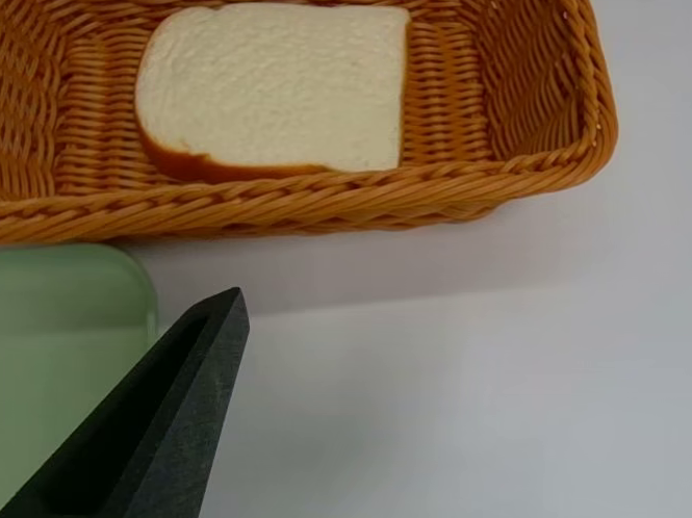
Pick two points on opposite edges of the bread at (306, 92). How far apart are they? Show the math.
Actual size ≈ 13.0 cm
Edges: (135, 92), (402, 92)
Size in pixels = 402 - 135 = 267 px
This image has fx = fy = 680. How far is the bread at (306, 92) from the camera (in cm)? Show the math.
Distance from the camera = focal length · actual size / size in pixels = 680 · 13.0 / 267 = 33.1 cm
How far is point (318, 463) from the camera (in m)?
0.311
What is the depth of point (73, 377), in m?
0.312
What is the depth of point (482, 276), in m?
0.351
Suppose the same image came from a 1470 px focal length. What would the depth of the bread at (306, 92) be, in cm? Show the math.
Distance from the camera = focal length · actual size / size in pixels = 1470 · 13.0 / 267 = 71.6 cm
